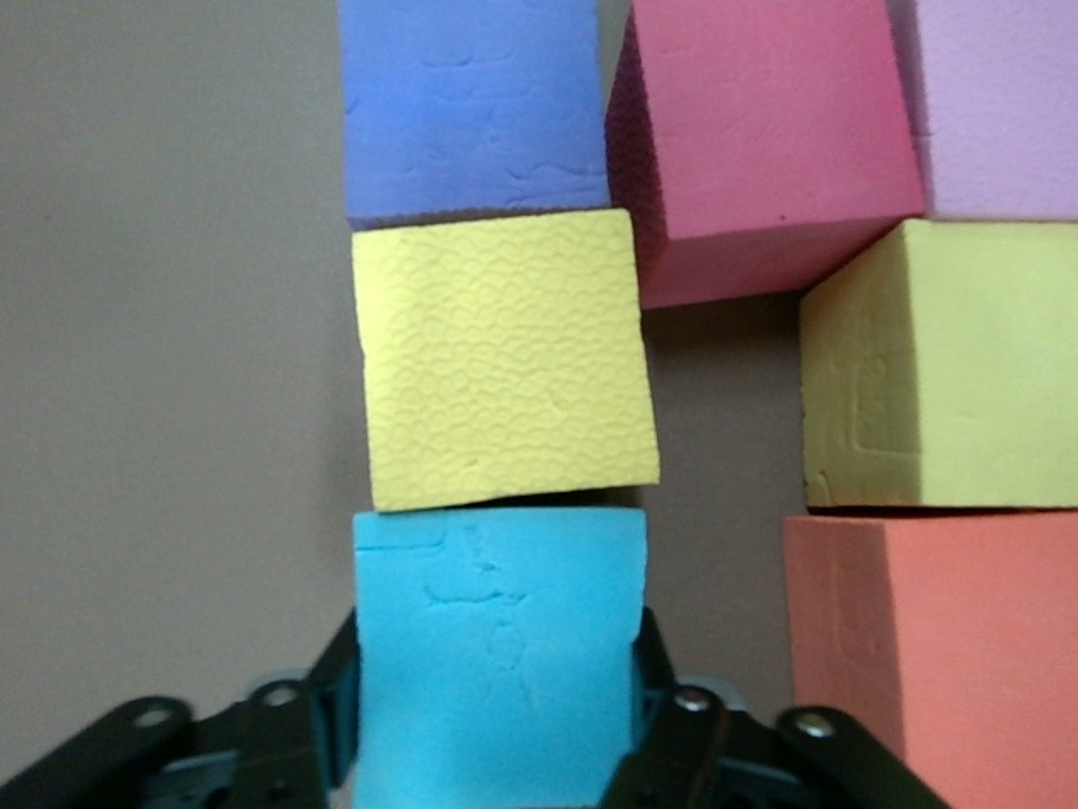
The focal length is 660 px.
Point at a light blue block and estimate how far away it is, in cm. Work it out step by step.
Pixel: (499, 614)
Opposite edges: (363, 659), (631, 657)
Apparent size = sqrt((631 - 363)^2 + (659 - 657)^2) = 268 px
Real size: about 5.5 cm
Distance from the camera = focal length * real size / apparent size = 660 * 5.5 / 268 = 13.5 cm
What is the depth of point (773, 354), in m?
0.201
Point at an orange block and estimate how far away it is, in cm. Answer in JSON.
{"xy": [933, 624], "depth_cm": 13.5}
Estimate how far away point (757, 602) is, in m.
0.192
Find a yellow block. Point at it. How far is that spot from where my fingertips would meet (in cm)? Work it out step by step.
Where the fingertips would meet: at (503, 658), depth: about 16.4 cm
Yellow block: at (507, 371), depth: about 13.5 cm
Forward = object depth - fingertip depth = 13.5 - 16.4 = -2.9 cm
Right of the fingertips: about 0.3 cm
Down from the fingertips: about -7.0 cm
Straight-line distance = sqrt(forward^2 + right^2 + down^2) = sqrt((-2.9)^2 + 0.3^2 + (-7.0)^2) = 7.6 cm
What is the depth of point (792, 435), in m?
0.198
